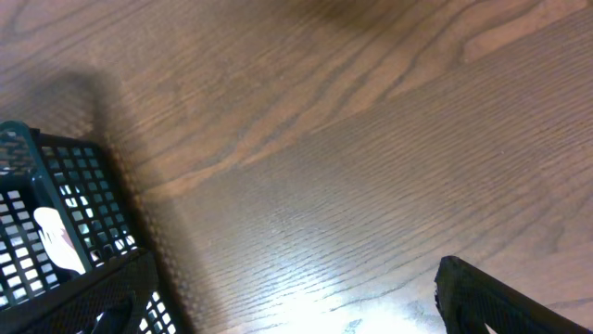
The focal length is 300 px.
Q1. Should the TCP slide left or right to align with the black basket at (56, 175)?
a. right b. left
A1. b

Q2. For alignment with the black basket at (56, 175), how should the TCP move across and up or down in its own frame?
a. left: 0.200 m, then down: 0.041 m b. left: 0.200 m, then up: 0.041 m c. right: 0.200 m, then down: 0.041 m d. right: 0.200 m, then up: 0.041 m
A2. a

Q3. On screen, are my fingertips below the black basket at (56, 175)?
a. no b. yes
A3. b

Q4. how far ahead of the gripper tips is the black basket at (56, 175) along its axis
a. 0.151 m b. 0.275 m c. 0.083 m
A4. a

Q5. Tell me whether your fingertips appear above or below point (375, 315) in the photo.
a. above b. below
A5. a

